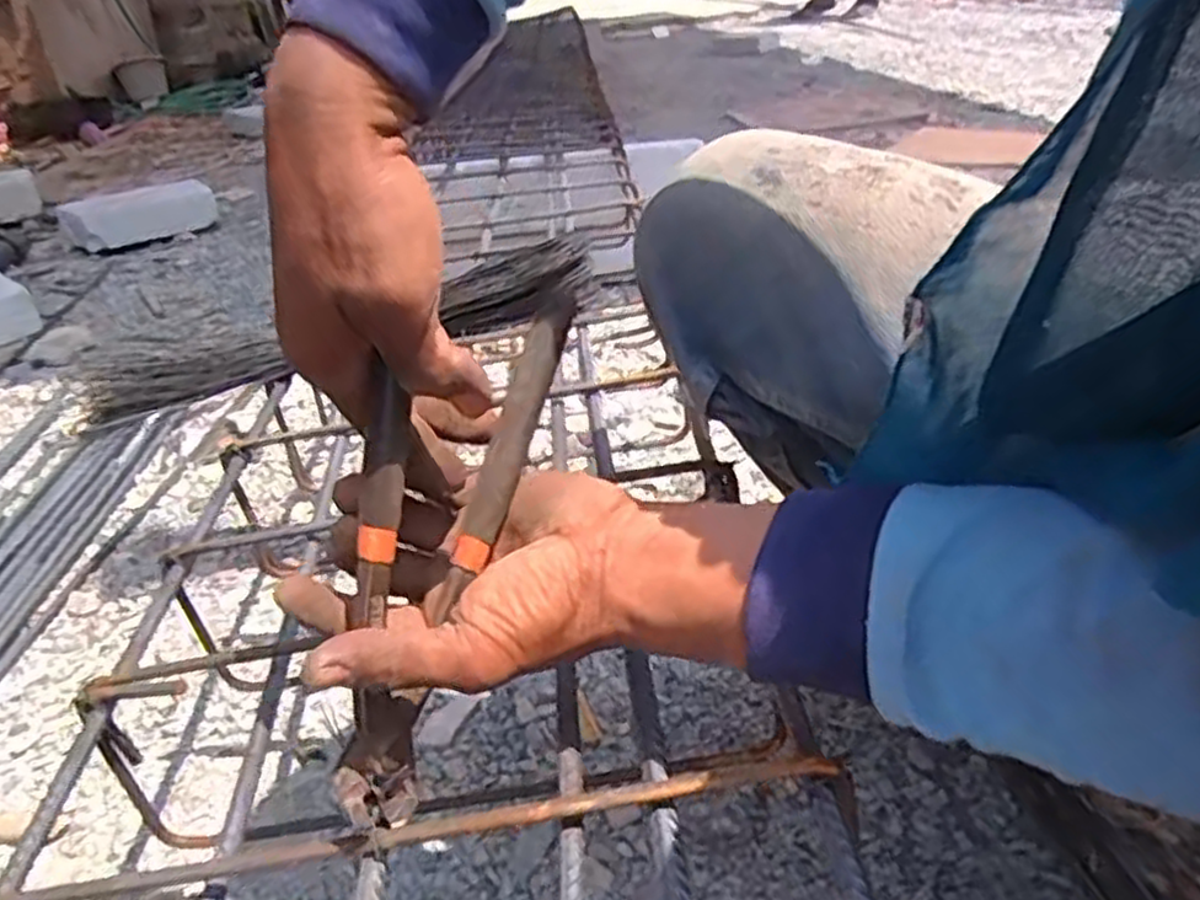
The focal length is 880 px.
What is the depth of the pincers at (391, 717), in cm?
33.0
